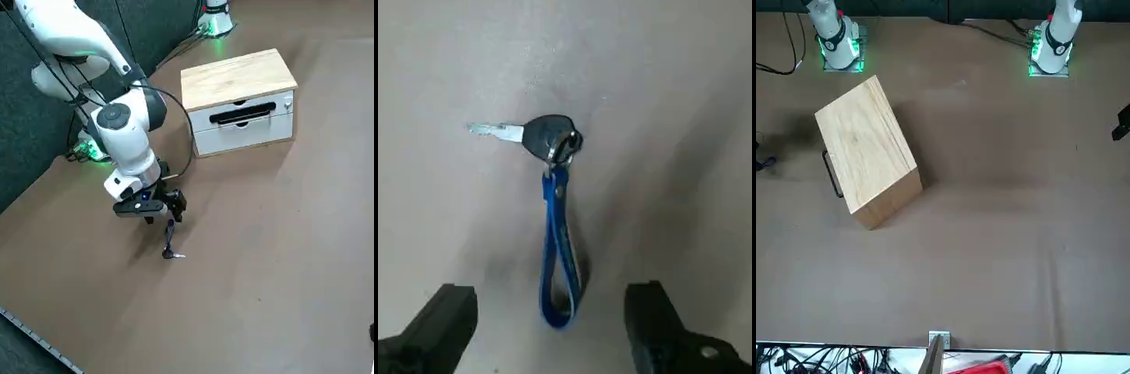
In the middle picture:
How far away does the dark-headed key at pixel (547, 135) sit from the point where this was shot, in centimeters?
~20.3 cm
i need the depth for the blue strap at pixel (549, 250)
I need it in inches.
~8.5 in
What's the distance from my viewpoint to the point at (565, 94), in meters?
~0.204 m
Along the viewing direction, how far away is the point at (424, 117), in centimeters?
~20.9 cm
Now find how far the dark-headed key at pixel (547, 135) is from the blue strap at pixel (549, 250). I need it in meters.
~0.070 m
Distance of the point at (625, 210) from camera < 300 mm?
yes
